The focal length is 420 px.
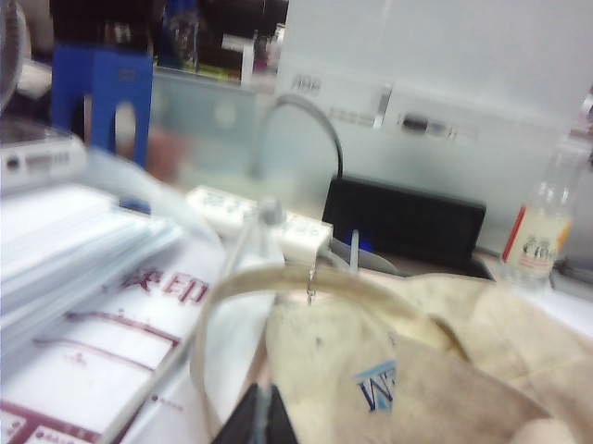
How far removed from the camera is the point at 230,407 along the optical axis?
0.282 metres

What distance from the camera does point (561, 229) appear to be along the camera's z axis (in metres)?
0.539

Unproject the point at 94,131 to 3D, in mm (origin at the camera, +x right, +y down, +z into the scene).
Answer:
(-251, -110, 506)

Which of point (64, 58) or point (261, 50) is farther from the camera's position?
point (261, 50)

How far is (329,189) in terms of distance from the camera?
609mm

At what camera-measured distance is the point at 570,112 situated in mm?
691

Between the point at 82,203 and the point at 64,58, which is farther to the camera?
the point at 64,58

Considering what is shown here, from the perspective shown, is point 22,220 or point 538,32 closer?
point 22,220

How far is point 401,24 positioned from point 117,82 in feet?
1.566

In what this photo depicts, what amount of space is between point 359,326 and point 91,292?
21.8cm

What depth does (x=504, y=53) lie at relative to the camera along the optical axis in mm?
691

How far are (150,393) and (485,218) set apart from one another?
0.538 metres

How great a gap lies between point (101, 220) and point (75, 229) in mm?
26

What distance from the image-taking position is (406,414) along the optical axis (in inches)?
9.95

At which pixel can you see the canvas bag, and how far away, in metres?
(435, 371), 0.255 metres

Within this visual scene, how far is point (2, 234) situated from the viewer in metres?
0.303

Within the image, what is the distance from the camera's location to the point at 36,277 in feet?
0.911

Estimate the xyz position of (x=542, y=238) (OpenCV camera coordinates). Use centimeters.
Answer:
(30.7, 1.9, 54.5)
